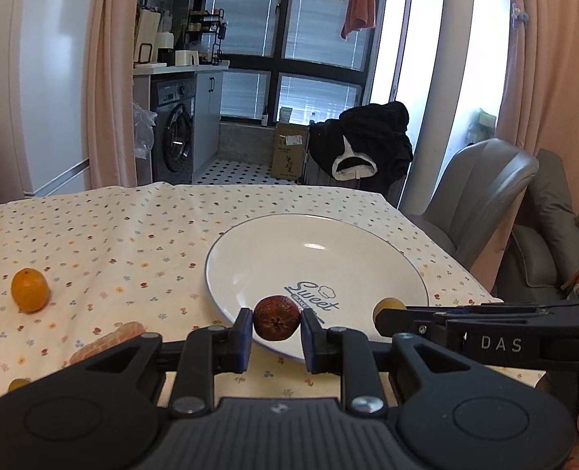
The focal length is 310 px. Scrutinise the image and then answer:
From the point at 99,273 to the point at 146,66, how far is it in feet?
4.638

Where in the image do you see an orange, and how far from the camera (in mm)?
(30, 290), 197 mm

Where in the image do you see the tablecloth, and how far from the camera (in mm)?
[118,236], 311 mm

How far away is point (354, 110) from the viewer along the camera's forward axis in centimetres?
118.6

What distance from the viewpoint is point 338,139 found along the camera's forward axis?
114.9 cm

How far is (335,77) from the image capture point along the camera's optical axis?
95.18 inches

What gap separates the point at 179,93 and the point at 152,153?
0.446 m

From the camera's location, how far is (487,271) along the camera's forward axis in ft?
3.635

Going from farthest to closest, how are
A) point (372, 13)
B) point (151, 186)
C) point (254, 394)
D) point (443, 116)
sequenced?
1. point (372, 13)
2. point (443, 116)
3. point (151, 186)
4. point (254, 394)

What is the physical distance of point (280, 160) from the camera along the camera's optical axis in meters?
2.462

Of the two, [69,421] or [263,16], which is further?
[263,16]

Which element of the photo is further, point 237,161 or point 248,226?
point 237,161

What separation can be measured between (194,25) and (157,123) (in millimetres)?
1432

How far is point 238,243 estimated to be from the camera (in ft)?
0.993

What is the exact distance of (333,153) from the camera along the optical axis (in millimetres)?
1159

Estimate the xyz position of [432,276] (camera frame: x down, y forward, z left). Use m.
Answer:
(0.051, 0.353, -0.181)

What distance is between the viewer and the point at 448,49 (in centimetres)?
95.5

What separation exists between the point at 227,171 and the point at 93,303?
2.394 m

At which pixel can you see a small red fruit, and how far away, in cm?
(276, 318), 13.7 cm

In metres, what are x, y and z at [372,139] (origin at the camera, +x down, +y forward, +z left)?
(-0.373, 1.125, -0.325)
